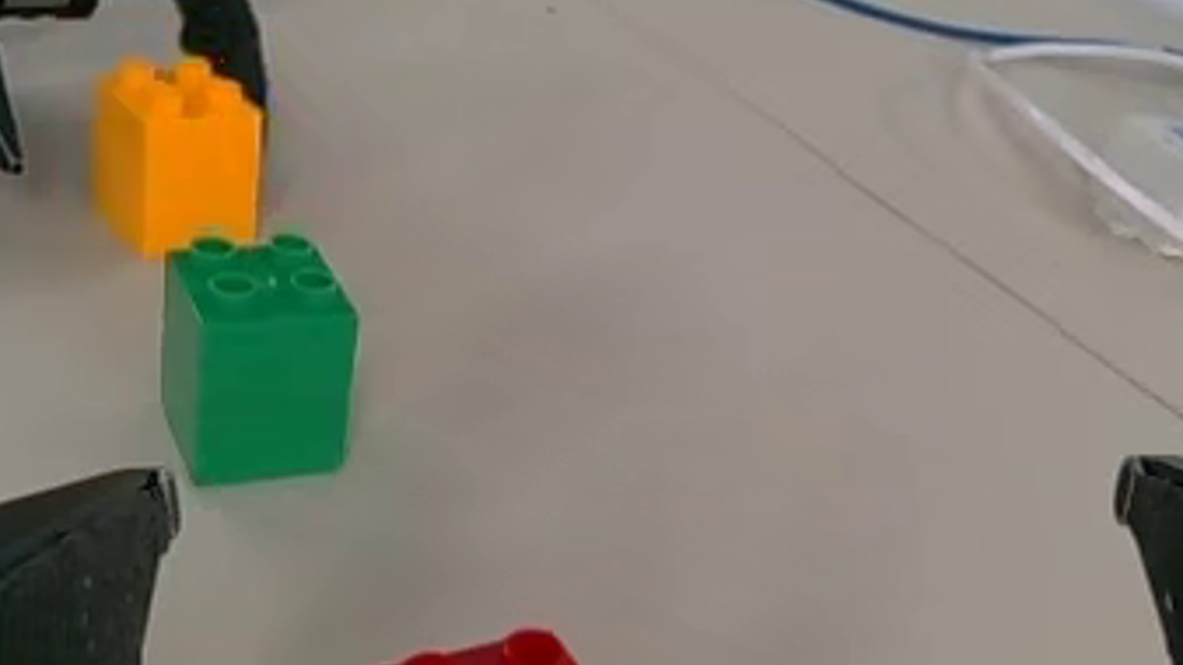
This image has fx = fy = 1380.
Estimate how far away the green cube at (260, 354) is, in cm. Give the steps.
Real size ≈ 4.8 cm
Opposite edges: (260, 246), (260, 477)
Size in pixels = 477 - 246 = 231 px
Depth = focal length · real size / size in pixels = 1380 · 4.8 / 231 = 28.7 cm
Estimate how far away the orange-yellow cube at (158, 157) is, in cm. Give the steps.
Real size ≈ 4.2 cm
Opposite edges: (96, 157), (260, 157)
Size in pixels = 260 - 96 = 164 px
Depth = focal length · real size / size in pixels = 1380 · 4.2 / 164 = 35.3 cm
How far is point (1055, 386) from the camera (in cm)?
38.4
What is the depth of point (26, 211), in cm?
35.7
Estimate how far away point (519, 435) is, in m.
0.318
